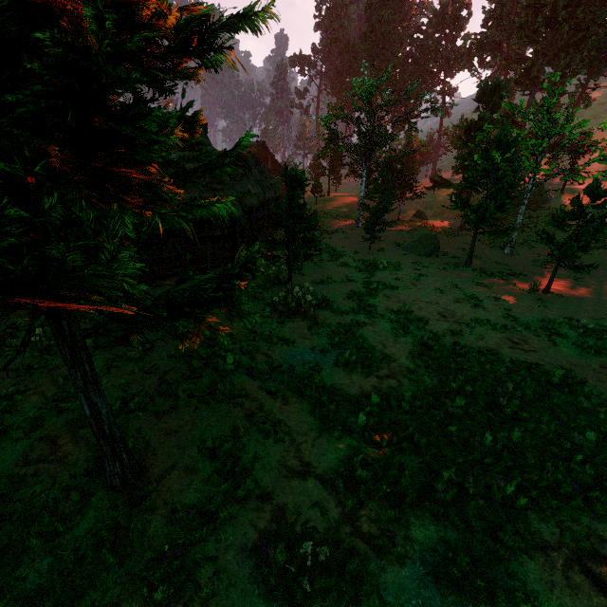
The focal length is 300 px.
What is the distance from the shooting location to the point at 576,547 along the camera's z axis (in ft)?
16.7

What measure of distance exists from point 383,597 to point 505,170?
24111mm

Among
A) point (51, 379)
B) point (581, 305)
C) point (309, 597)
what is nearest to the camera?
point (309, 597)

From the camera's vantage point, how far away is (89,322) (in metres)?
11.7

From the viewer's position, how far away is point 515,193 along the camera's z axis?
64.2ft

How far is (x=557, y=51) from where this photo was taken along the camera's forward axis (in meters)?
37.0

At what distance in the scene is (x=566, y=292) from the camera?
18469 millimetres

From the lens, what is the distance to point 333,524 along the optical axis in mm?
5250

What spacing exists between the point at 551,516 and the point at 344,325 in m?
8.49

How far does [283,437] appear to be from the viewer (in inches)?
264

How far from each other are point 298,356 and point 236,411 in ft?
12.7

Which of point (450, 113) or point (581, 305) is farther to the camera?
point (450, 113)

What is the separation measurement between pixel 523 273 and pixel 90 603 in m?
25.6

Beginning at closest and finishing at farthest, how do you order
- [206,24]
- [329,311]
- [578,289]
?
1. [206,24]
2. [329,311]
3. [578,289]

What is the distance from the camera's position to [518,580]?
4.66 metres

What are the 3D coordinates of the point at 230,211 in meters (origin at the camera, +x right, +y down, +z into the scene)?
(-0.59, -0.75, 2.48)

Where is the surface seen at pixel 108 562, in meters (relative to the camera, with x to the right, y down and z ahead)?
(-2.95, 3.92, 4.59)

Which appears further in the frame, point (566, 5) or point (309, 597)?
point (566, 5)

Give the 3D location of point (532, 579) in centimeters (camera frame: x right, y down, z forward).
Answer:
(354, 426, 469)

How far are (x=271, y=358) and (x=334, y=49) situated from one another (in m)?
74.7

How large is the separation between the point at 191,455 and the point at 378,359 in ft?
22.7

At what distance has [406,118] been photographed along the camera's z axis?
26.9 metres

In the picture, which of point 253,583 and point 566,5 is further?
point 566,5
